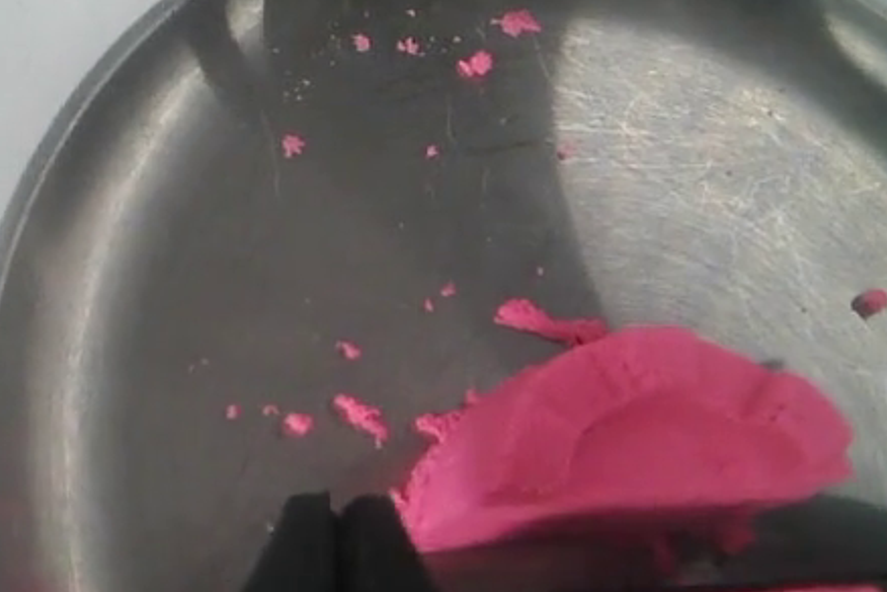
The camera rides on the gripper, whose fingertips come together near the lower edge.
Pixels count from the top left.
Q: Left/right offset of the plate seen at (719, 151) with respect to the end effector? Give it in cm.
A: right 9.1 cm
Q: How far above or below the gripper's pointing line is the plate in the wrist camera image? Give it in cm.
A: up 2.2 cm
Q: How far must the end effector move forward until its tips are level with the plate? Give it in cm.
A: 13.4 cm
